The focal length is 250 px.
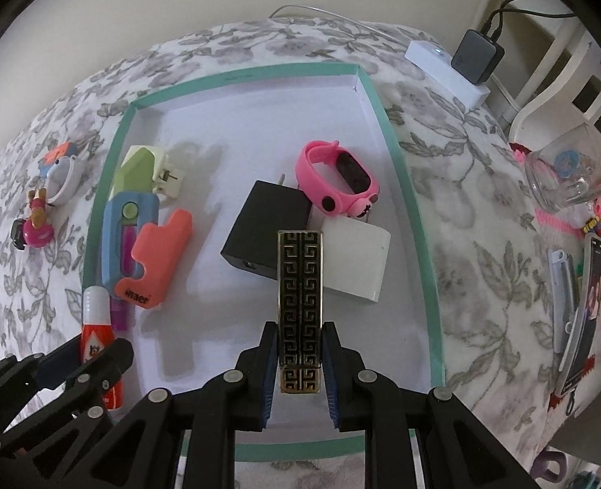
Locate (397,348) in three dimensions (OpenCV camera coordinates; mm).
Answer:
(62, 65, 140)

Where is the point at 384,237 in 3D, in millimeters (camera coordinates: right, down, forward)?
(48, -4, 135)

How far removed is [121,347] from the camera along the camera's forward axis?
10.4cm

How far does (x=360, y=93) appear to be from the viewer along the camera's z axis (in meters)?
0.202

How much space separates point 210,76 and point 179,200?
126mm

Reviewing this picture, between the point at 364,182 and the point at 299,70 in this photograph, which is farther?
the point at 299,70

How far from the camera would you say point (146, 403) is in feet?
0.176

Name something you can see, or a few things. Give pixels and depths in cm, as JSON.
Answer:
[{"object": "black-and-gold patterned box", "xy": [300, 302], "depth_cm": 10.6}]

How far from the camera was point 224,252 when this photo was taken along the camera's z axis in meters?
0.131

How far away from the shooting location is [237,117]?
197mm

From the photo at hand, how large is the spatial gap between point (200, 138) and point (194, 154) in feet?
0.060

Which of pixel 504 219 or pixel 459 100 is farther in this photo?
pixel 459 100

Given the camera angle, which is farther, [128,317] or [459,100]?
[459,100]

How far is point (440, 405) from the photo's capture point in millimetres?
55

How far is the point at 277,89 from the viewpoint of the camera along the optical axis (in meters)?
0.208

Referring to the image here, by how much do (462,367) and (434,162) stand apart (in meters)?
0.168

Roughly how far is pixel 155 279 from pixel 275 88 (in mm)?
199

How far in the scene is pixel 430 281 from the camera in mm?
129
